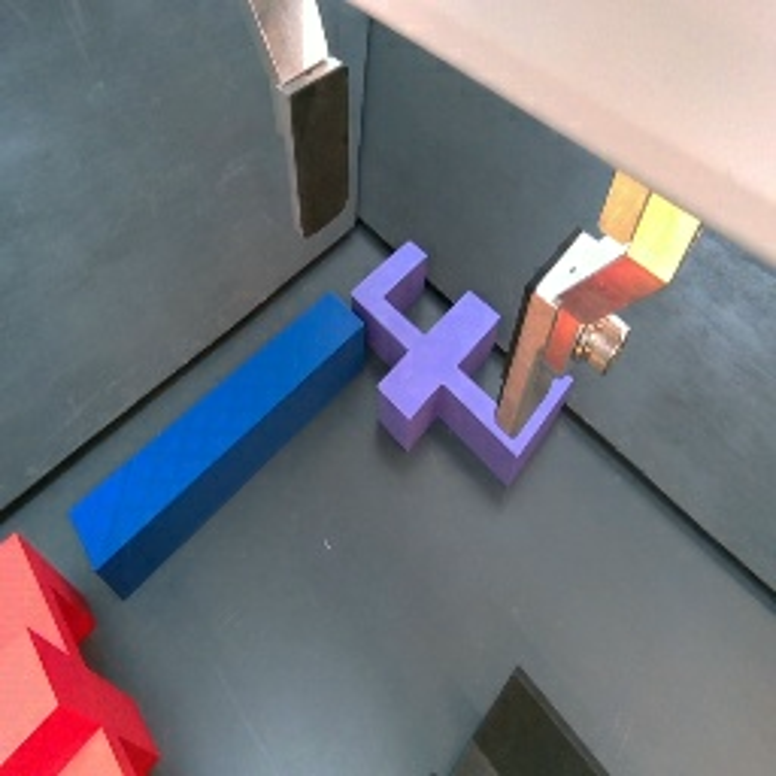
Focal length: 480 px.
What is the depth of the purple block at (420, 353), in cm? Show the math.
Actual span ≈ 15.5 cm
Opposite edges: (352, 293), (529, 450)
Span in pixels = √((529 − 352)² + (450 − 293)²) = 237 px
Distance = focal length × actual span / span in pixels = 480 × 15.5 / 237 = 31.4 cm
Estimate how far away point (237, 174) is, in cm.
37.6
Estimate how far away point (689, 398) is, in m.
0.290
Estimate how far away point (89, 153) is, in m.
0.322
